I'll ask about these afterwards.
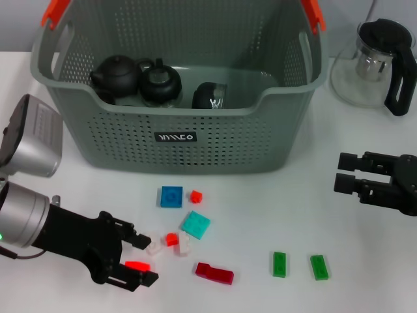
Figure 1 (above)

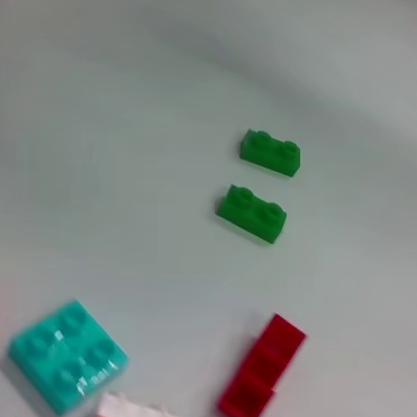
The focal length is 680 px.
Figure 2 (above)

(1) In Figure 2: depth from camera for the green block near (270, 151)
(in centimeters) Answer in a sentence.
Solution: The camera is separated from the green block near (270, 151) by 36.8cm.
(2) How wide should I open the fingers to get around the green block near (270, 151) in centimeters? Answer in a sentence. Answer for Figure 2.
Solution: A grasp on the green block near (270, 151) requires a jaw opening of about 1.8cm.
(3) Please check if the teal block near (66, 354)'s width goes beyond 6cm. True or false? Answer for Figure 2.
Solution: false
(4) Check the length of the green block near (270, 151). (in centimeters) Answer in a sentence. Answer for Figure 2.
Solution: The physical length of the green block near (270, 151) comes to roughly 3.4cm.
